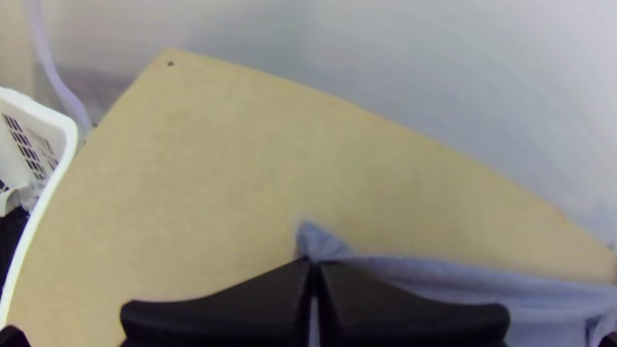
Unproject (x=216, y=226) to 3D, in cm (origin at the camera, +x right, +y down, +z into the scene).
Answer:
(-6.8, 3.8, 19.5)

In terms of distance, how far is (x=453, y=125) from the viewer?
0.355 meters

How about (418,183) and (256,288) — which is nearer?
(256,288)

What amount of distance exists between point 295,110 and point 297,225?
0.390ft

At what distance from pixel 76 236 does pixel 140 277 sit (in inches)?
2.79

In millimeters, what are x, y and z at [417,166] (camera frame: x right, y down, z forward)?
(111, -8, 267)

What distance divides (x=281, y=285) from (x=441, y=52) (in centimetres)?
31.5

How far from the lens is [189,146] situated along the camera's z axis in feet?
0.736

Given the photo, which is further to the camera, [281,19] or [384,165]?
[281,19]

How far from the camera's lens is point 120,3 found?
0.932 ft

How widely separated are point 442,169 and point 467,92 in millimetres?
123

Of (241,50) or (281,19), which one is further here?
(241,50)

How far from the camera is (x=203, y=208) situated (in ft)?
0.655

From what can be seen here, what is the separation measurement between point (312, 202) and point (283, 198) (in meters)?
0.023

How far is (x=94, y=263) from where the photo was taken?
6.13 inches

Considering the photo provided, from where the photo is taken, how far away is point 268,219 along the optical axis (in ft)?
0.677

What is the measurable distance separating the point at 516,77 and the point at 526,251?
21.4cm

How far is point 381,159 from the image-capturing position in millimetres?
261

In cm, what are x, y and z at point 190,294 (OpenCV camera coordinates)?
(-8.1, 8.1, 16.5)

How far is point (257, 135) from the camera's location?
0.245 m

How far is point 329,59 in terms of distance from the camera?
328 millimetres

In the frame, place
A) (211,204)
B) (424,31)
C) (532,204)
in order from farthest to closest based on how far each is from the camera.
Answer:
1. (532,204)
2. (424,31)
3. (211,204)

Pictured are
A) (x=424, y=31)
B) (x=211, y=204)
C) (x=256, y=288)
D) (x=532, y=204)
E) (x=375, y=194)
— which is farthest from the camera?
(x=532, y=204)
